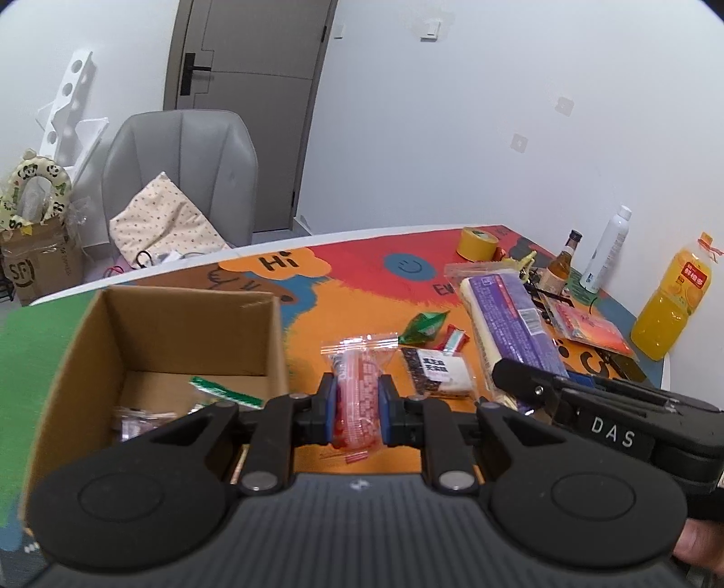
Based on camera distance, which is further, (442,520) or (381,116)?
(381,116)

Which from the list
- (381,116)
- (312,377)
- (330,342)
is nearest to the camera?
(312,377)

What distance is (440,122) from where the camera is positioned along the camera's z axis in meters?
1.101

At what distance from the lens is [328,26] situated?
1455 mm

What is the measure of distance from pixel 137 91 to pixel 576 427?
6.266 ft

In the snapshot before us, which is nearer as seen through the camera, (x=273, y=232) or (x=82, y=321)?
(x=82, y=321)

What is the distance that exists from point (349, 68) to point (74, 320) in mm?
1694

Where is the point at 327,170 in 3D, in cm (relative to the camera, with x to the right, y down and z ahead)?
(-17.0, -73.3, 176.7)

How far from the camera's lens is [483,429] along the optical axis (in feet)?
0.291

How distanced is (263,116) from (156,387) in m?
1.815

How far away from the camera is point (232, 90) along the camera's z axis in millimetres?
1446

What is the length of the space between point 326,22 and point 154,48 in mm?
969

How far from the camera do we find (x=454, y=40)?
93.0cm

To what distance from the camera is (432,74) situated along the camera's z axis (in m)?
1.060

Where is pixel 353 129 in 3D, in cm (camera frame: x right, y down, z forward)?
(-2.4, -85.7, 151.3)

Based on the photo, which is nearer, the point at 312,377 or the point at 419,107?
the point at 312,377

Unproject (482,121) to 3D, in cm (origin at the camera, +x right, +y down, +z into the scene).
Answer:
(41.8, -60.6, 95.9)

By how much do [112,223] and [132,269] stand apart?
13.8cm

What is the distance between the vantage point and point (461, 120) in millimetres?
1025

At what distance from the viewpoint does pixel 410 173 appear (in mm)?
1287

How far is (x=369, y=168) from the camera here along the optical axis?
1482 millimetres

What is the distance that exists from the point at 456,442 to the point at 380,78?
1601 mm

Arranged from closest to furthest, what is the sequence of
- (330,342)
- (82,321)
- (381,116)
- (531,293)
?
(82,321), (330,342), (531,293), (381,116)
